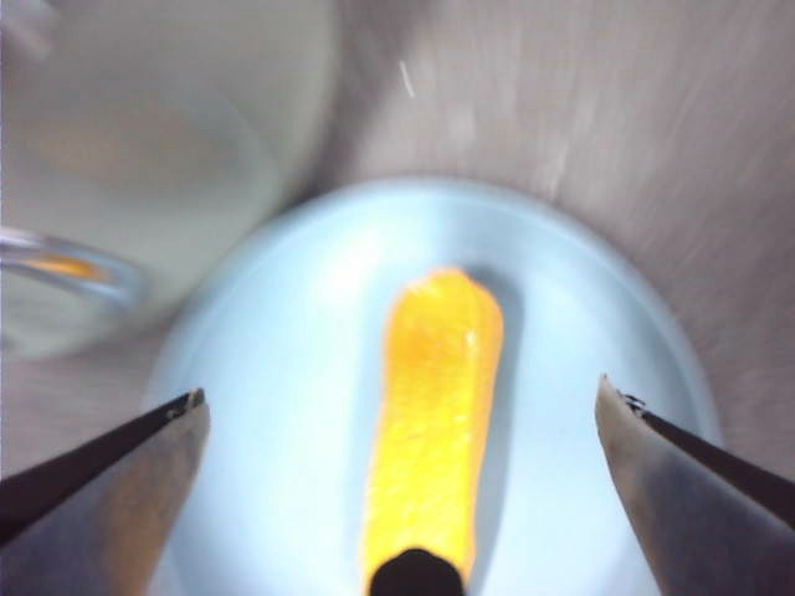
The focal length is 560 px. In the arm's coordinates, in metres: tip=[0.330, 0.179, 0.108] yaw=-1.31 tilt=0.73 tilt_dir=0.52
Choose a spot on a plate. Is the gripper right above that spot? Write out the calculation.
Plate: pixel (280, 340)
Where the gripper would land: (441, 427)
Gap right in the picture ~ -0.072 m
Gap up in the picture ~ 0.039 m
Picture right, in the arm's axes = (cos(yaw), sin(yaw)) = (cos(-1.31), sin(-1.31)) = (0.258, -0.966)
Picture up, in the arm's axes = (-sin(yaw), cos(yaw)) = (0.966, 0.258)
Move = gap right * picture right + gap up * picture up = -0.072 * (0.258, -0.966) + 0.039 * (0.966, 0.258) = (0.019, 0.080) m
Target = tip + move = (0.330, 0.179) + (0.019, 0.080) = (0.349, 0.259) m
Distance to move = sqrt(0.019**2 + 0.080**2) = 0.082 m
Lined up (within 0.02 m)? 0.082 >= 0.02, so no
